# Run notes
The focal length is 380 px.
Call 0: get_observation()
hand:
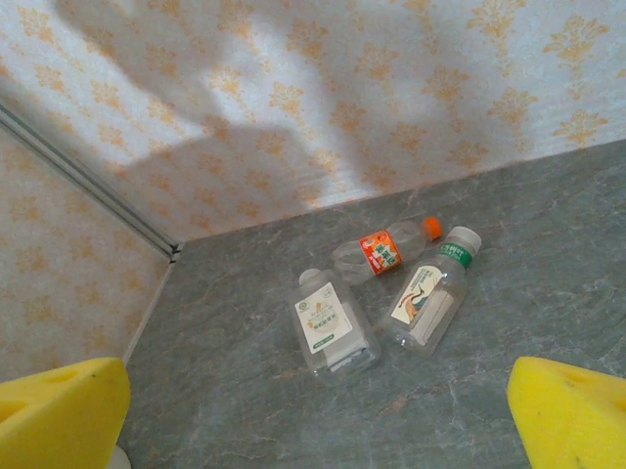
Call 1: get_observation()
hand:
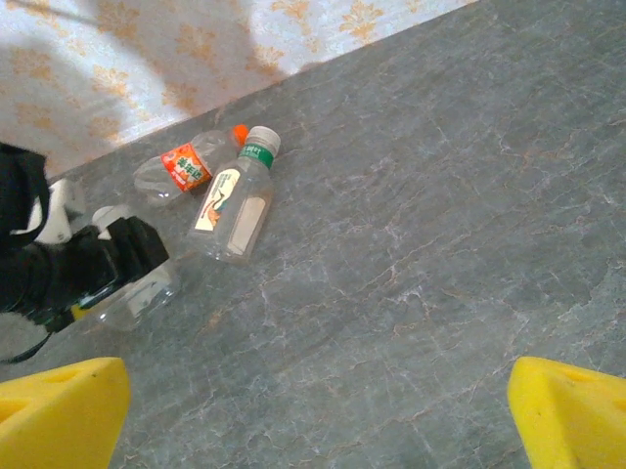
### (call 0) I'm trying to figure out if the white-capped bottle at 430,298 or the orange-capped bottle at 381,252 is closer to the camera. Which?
The white-capped bottle

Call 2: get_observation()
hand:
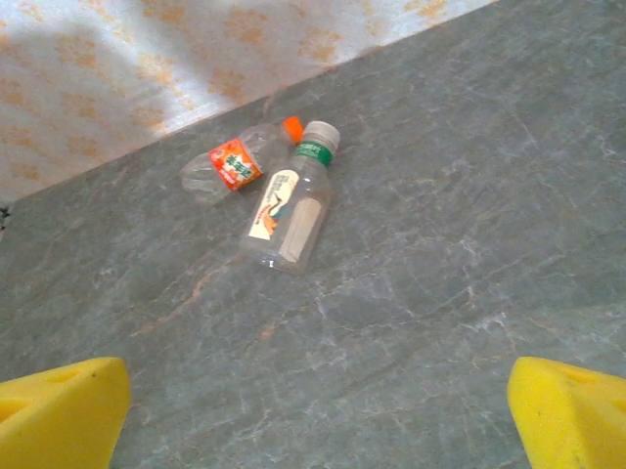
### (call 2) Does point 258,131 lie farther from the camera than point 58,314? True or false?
False

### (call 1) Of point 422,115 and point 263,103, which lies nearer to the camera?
Point 422,115

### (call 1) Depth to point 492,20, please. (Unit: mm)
475 mm

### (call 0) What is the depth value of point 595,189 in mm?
475 mm

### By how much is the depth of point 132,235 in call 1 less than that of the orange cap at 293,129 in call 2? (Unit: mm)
86 mm

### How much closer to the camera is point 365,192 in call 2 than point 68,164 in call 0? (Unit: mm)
354 mm

